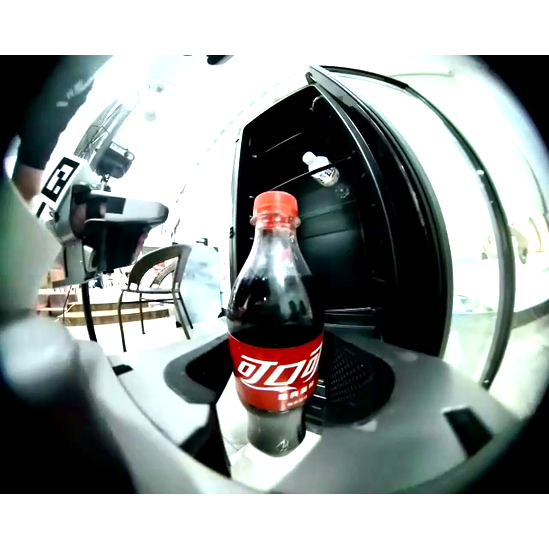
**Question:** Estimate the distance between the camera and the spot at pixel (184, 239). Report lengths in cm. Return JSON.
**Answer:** {"estimate_cm": 255}

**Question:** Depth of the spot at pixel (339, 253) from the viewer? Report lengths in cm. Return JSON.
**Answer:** {"estimate_cm": 47}

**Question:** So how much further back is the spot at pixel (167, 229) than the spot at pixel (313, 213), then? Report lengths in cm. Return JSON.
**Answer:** {"estimate_cm": 533}

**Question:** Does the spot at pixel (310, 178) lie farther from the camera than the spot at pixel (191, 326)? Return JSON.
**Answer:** {"estimate": false}

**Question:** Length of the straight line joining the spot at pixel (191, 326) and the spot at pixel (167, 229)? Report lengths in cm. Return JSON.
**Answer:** {"estimate_cm": 780}

